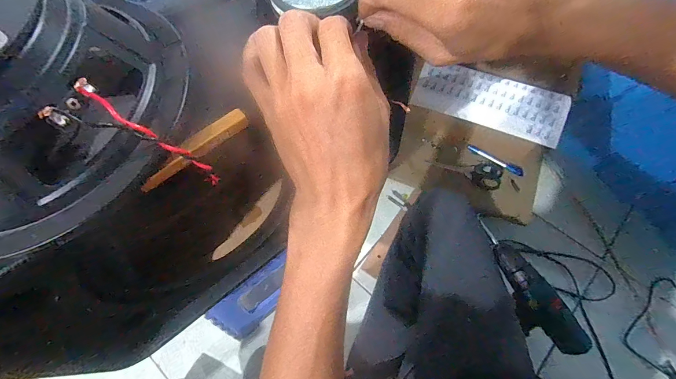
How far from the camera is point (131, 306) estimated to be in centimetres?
37.8

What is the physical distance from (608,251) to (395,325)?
0.552m

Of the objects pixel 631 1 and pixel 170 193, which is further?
pixel 170 193

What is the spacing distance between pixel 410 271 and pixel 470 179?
287 millimetres

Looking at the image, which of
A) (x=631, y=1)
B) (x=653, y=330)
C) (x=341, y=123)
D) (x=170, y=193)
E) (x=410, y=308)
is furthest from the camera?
(x=653, y=330)

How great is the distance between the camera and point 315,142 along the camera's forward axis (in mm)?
195

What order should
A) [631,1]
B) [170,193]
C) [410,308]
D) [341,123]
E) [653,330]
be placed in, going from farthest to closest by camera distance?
[653,330], [410,308], [170,193], [631,1], [341,123]

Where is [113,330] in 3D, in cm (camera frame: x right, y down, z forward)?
(-24.4, 15.3, 35.6)

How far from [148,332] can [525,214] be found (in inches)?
27.83

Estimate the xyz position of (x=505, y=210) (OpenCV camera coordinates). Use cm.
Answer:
(36.0, 4.4, 70.4)

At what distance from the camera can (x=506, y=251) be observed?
539 mm

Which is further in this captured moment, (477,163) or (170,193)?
(477,163)

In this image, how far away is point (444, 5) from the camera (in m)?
0.191

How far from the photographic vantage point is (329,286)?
0.731 ft

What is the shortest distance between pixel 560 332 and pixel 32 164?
642 mm

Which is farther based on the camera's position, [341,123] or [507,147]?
[507,147]

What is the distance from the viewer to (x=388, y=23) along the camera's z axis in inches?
9.11

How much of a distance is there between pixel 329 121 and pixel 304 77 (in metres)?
0.028

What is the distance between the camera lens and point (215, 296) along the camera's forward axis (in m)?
0.448

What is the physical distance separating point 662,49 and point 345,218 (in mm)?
228

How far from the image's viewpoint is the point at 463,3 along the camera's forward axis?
0.612 ft

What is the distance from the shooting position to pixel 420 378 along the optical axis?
480 millimetres

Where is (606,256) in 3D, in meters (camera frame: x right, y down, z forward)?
(0.602, 0.150, 0.735)
